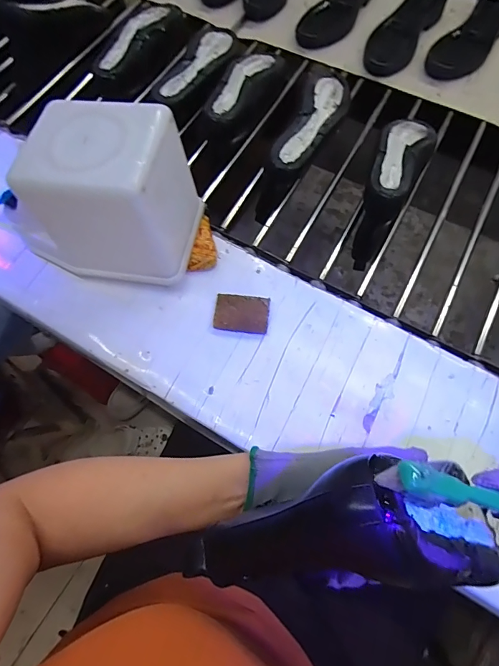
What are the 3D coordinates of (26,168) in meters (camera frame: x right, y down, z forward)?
(-0.231, -0.170, 0.415)

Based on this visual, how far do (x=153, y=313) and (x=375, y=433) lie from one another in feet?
1.038

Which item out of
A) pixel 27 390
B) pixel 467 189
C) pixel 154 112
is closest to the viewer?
pixel 154 112

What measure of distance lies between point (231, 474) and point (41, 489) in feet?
0.472

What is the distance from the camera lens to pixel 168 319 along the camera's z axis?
1.740ft

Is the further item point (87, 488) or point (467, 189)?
point (467, 189)

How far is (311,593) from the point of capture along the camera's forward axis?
0.482 metres

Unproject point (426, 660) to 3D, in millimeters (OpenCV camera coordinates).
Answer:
(385, 712, 873)

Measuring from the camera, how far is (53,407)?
1304 millimetres

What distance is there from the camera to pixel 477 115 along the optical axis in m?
0.715

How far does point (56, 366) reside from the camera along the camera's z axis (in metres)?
1.289

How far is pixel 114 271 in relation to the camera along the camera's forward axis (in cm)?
53.0

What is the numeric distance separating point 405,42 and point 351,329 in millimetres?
639

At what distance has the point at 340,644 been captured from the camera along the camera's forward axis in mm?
443

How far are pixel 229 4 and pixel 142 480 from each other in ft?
3.202

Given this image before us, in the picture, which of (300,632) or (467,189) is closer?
(300,632)

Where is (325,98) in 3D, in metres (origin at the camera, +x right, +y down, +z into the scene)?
(0.122, -0.375, 0.644)

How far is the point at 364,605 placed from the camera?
45.5 centimetres

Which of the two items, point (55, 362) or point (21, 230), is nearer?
point (21, 230)

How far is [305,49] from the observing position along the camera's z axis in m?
0.799

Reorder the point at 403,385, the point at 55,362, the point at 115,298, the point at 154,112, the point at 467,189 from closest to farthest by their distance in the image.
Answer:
the point at 154,112, the point at 403,385, the point at 115,298, the point at 467,189, the point at 55,362

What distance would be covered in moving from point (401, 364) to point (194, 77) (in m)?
0.581

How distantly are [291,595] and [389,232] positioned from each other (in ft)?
1.706
